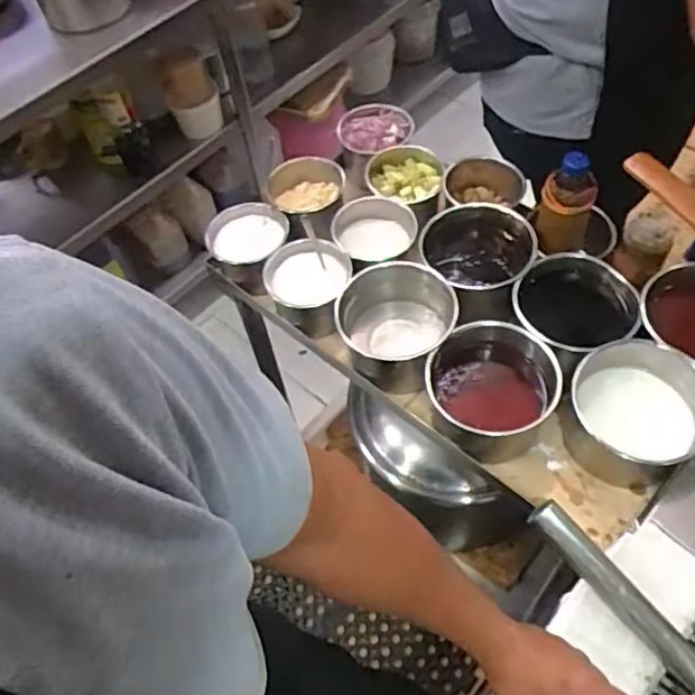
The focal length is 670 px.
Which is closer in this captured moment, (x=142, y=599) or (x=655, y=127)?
(x=142, y=599)

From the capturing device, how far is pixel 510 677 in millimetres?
550

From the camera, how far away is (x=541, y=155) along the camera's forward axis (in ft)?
3.690

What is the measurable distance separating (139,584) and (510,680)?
1.412 ft

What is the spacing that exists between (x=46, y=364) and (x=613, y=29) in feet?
3.049

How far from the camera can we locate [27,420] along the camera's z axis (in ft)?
0.675

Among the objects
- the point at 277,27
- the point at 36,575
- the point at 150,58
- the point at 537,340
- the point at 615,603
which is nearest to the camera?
the point at 36,575

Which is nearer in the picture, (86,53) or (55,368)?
(55,368)

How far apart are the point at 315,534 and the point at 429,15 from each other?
2.029 meters

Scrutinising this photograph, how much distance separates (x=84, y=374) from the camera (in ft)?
0.716

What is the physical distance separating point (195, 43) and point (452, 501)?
1.168 metres

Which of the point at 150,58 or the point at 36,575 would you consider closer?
the point at 36,575

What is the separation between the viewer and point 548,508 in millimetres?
657

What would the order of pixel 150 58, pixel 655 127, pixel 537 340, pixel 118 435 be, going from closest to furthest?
1. pixel 118 435
2. pixel 537 340
3. pixel 655 127
4. pixel 150 58

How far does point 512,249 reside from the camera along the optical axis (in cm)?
92.6

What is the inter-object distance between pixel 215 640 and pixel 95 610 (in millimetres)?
74

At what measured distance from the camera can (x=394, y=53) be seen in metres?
2.208

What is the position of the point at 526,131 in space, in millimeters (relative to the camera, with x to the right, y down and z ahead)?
(291, -351, 1088)

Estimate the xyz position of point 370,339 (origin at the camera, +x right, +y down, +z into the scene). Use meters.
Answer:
(0.030, -0.011, 0.877)

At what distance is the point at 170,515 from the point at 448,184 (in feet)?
2.871

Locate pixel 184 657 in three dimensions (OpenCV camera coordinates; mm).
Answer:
(-62, 117, 253)

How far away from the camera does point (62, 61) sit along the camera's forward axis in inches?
53.36

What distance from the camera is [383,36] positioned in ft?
6.761
